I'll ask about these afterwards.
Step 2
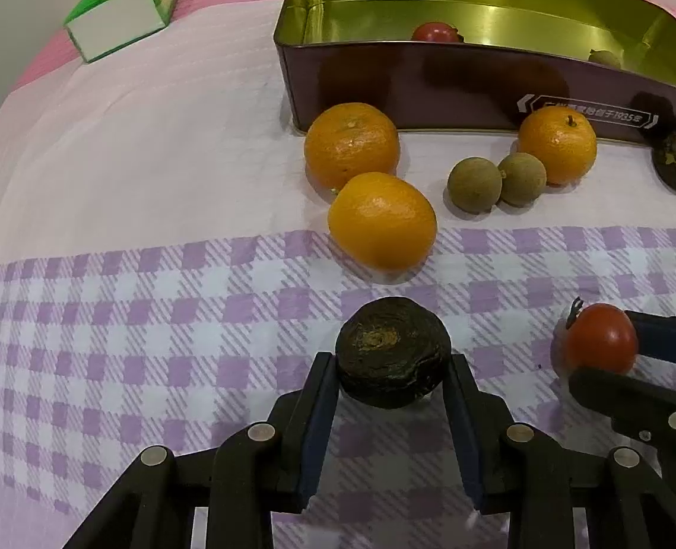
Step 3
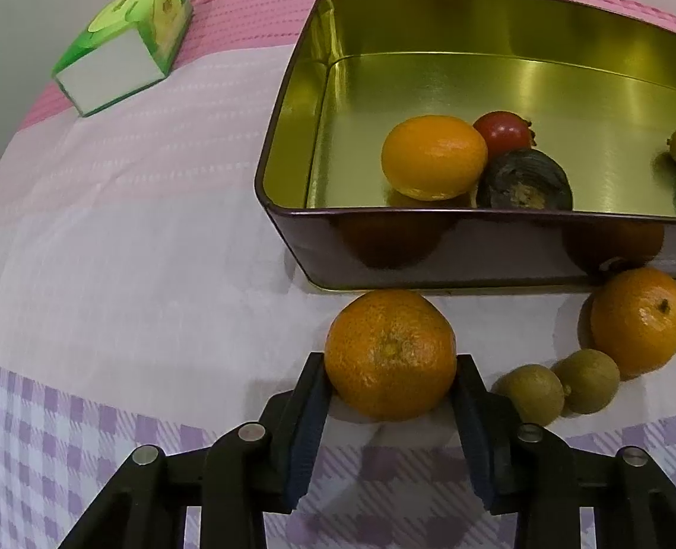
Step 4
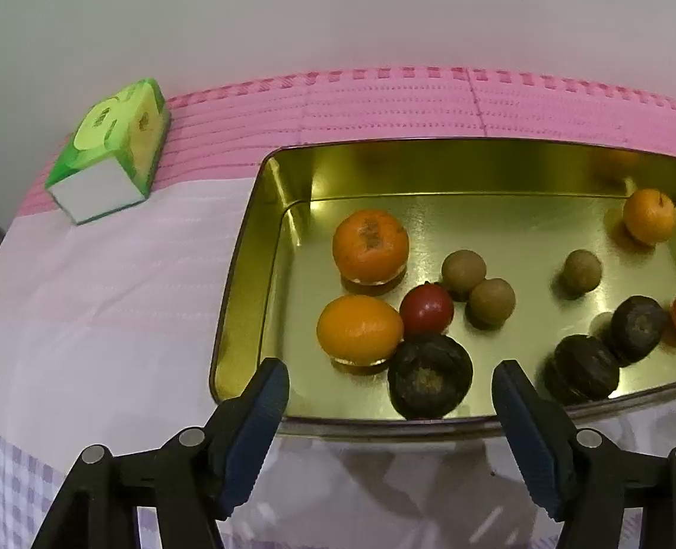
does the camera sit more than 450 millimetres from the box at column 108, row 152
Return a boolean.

False

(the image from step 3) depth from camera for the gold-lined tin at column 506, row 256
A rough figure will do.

Roughly 109 millimetres

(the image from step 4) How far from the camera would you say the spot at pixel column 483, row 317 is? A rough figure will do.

Roughly 177 millimetres

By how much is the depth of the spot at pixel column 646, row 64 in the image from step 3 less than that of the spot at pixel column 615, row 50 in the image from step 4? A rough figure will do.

107 millimetres

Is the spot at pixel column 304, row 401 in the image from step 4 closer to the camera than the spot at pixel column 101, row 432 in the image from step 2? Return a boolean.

False

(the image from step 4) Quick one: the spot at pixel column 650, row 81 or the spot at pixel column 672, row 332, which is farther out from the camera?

The spot at pixel column 650, row 81

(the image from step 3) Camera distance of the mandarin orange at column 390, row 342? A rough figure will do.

Roughly 99 millimetres

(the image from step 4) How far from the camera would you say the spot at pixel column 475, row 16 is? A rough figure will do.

Roughly 278 millimetres

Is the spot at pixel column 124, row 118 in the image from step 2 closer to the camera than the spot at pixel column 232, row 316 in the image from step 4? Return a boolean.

False

